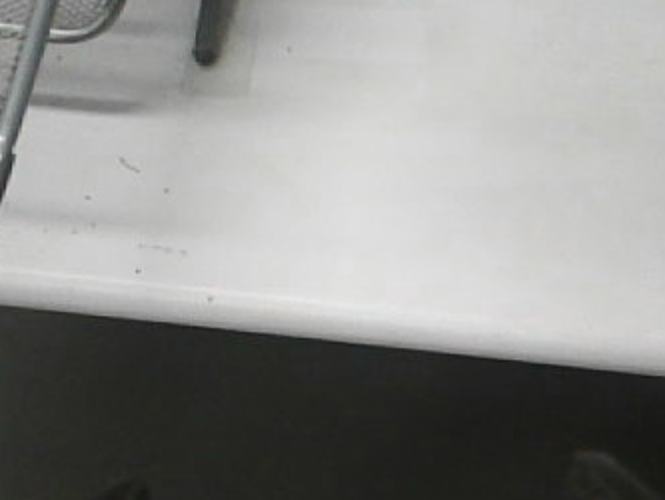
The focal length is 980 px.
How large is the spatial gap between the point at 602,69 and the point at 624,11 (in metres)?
0.03

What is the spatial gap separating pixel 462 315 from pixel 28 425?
32.78 inches

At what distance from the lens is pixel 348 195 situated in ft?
1.33

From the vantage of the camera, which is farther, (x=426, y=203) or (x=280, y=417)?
(x=280, y=417)

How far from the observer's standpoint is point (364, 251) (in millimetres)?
393

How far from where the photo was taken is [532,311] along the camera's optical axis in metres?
0.38

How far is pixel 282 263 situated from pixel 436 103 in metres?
0.10

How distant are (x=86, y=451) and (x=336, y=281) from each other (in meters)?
0.77

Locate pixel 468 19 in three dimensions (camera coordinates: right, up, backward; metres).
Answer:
(0.061, 0.103, -0.442)

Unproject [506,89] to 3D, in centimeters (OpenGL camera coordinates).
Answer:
(7.5, 6.9, -42.5)

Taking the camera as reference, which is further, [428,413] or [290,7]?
[428,413]

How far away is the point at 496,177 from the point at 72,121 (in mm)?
182

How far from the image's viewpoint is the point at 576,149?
0.41 m

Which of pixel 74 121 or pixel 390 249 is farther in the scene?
pixel 74 121

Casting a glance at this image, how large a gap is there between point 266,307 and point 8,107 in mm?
142

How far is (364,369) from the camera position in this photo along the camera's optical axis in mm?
1050

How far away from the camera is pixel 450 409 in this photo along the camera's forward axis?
1.04 m

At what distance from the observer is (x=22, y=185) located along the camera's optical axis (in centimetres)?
41.3

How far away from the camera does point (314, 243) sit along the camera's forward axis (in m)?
0.40

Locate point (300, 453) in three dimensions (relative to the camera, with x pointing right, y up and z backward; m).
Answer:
(-0.034, -0.217, -1.048)

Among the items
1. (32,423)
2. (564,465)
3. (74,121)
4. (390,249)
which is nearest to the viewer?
(390,249)

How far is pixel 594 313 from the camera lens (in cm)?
37.7

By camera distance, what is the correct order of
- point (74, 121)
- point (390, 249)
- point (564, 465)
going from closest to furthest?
point (390, 249), point (74, 121), point (564, 465)
